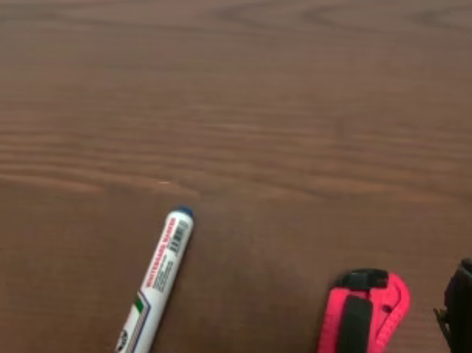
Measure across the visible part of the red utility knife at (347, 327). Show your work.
True span ~ 3.1 cm
Edges: (323, 322), (391, 336)
Span in pixels = sqrt((391 - 323)**2 + (336 - 322)**2) = 69 px
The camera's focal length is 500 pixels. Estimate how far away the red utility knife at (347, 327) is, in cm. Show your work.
Distance from the camera = focal length * true span / span in pixels = 500 * 3.1 / 69 = 22.5 cm
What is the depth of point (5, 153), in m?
0.352
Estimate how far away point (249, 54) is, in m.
0.448
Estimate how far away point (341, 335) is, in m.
0.227
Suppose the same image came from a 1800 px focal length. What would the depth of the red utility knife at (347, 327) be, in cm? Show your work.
Distance from the camera = focal length * true span / span in pixels = 1800 * 3.1 / 69 = 80.9 cm
